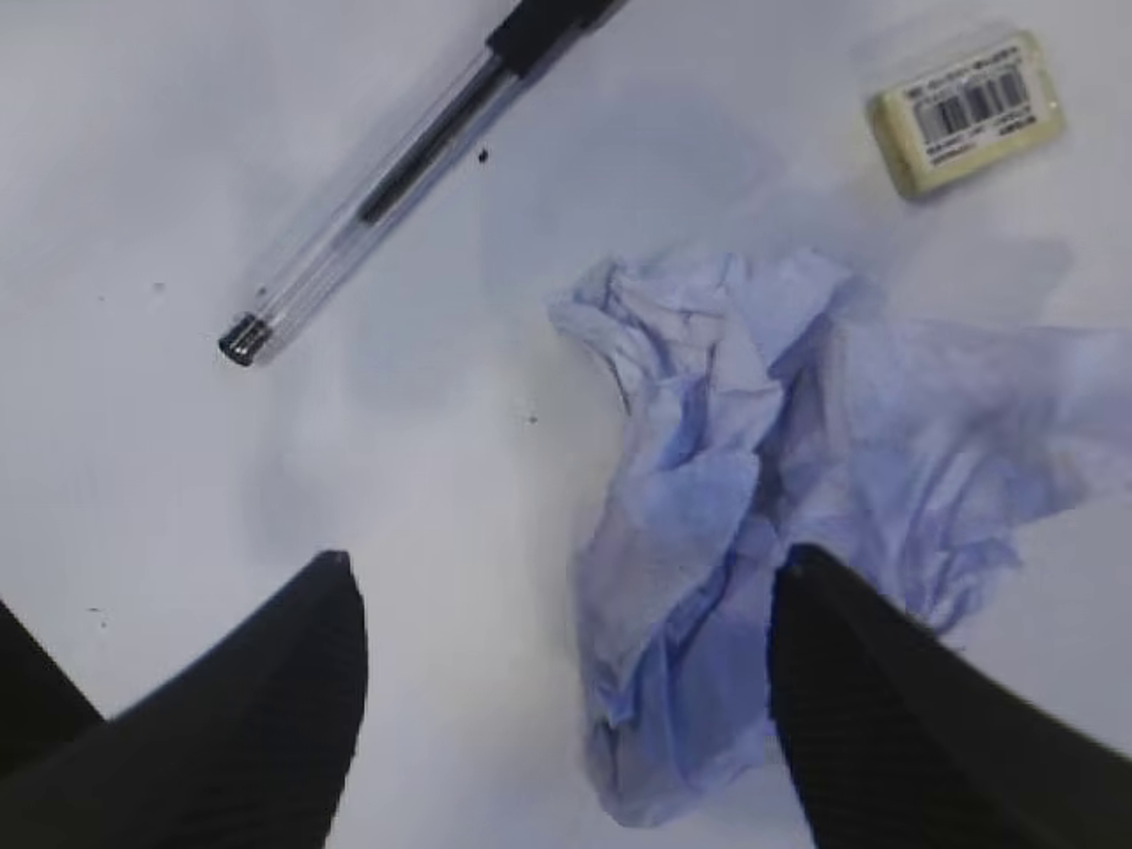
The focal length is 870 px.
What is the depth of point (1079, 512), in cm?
19.4
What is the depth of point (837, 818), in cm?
9.6
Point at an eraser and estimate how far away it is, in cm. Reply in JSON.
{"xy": [966, 110], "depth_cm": 17.5}
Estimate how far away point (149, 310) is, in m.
0.190
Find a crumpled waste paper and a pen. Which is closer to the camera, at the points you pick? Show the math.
Crumpled waste paper: at (798, 497), depth: about 15.6 cm
Pen: at (382, 175), depth: about 18.6 cm
Compare the depths: 15.6 < 18.6
Closer to the camera: crumpled waste paper
